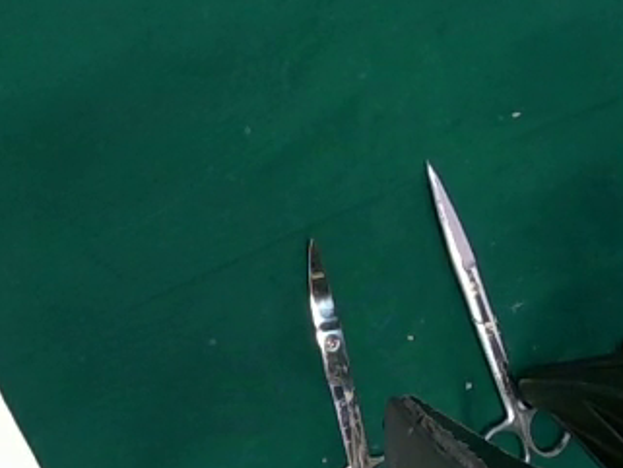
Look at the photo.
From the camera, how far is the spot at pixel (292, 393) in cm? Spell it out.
thirty-two centimetres
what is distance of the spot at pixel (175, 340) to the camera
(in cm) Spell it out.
thirty centimetres
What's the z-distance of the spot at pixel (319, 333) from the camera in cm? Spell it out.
thirty-two centimetres
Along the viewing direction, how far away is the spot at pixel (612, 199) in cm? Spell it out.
thirty-seven centimetres
